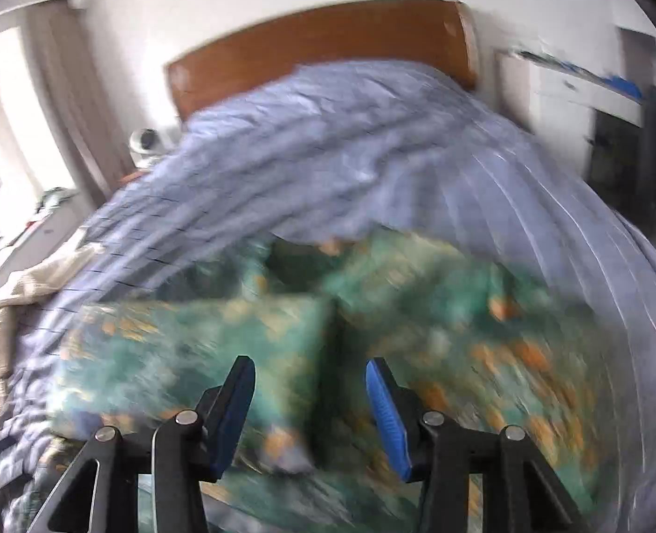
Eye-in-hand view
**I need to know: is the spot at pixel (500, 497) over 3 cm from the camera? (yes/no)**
yes

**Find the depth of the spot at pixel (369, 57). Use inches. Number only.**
45.7

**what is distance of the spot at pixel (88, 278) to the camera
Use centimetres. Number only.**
40.7

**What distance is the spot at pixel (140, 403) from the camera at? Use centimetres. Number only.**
16.8

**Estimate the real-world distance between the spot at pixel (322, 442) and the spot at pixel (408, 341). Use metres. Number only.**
0.097

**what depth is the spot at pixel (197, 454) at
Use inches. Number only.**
2.3

